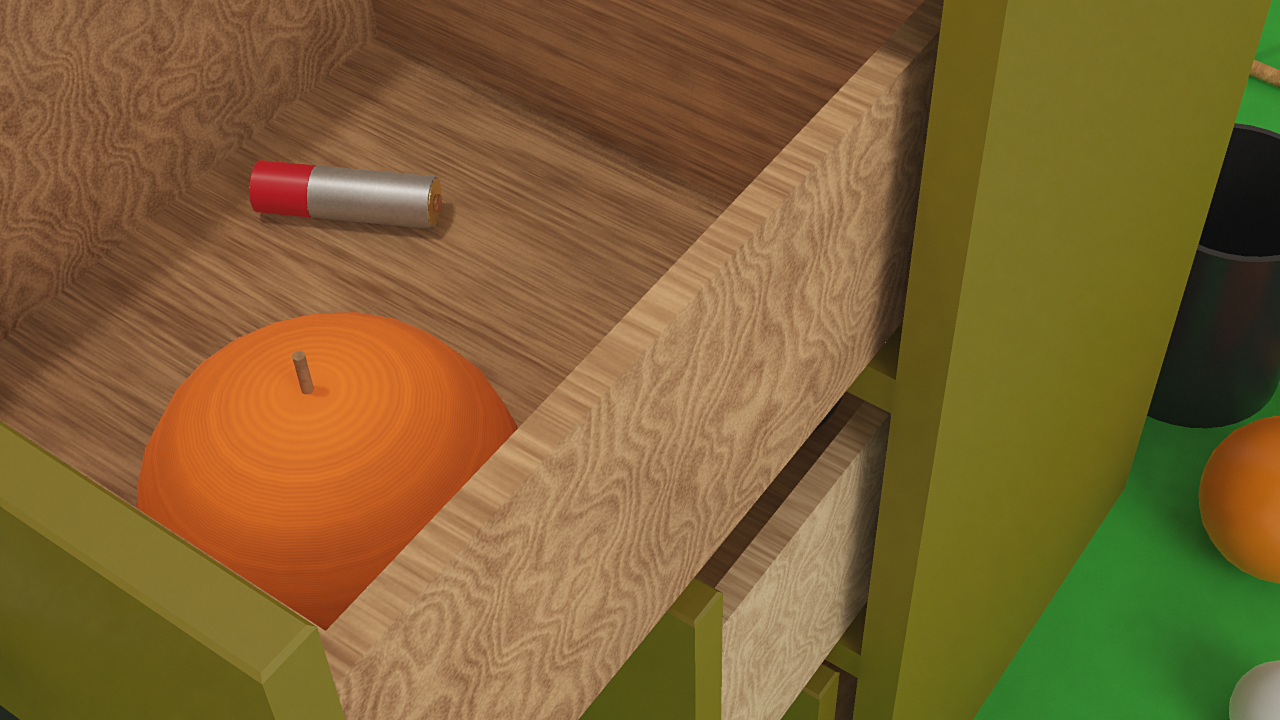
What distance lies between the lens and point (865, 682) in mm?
553

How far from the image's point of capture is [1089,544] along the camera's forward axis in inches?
29.31

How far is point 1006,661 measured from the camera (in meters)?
0.699

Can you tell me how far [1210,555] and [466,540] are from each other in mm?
516

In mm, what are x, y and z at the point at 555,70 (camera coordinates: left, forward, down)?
(24, 495, -81)

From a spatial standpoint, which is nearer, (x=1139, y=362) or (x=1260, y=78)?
(x=1139, y=362)

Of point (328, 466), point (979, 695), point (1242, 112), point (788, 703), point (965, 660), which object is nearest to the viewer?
point (328, 466)

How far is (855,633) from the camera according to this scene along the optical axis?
55.0cm

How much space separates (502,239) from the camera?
1.566 feet

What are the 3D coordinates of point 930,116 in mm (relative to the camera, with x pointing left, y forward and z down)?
(-62, 378, -52)

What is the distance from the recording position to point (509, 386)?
443 mm

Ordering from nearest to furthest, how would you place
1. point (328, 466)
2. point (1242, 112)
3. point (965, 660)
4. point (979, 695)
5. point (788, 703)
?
point (328, 466) < point (788, 703) < point (965, 660) < point (979, 695) < point (1242, 112)

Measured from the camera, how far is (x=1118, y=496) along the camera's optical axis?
75.8cm

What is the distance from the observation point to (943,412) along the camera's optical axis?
443 millimetres

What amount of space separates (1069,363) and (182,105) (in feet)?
0.904

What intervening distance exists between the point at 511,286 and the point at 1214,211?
17.32 inches

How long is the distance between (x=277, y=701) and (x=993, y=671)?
464mm

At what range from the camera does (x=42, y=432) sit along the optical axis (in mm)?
438

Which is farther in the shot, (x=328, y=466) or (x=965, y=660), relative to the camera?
(x=965, y=660)

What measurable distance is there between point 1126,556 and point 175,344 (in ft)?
1.441

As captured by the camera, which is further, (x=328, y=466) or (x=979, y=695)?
(x=979, y=695)

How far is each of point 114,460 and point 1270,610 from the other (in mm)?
488

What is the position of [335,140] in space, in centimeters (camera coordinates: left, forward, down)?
(8.7, 50.5, -6.3)
